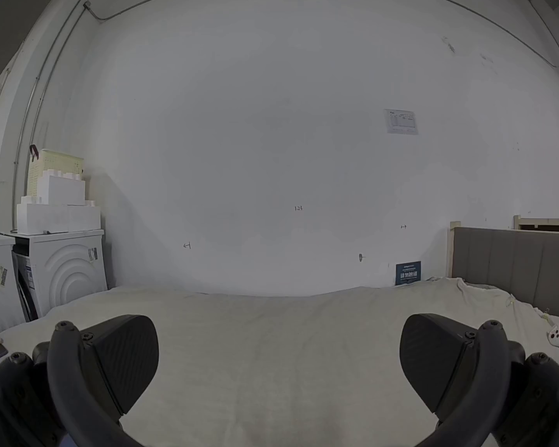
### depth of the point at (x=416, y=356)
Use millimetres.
70 mm

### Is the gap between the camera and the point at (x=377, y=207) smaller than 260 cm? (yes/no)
yes

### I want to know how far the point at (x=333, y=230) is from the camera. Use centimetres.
115.9 cm

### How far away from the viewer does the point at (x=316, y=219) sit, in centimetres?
116.2 cm

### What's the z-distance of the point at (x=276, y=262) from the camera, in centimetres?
117.6 cm

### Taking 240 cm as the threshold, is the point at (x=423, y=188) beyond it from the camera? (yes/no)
no

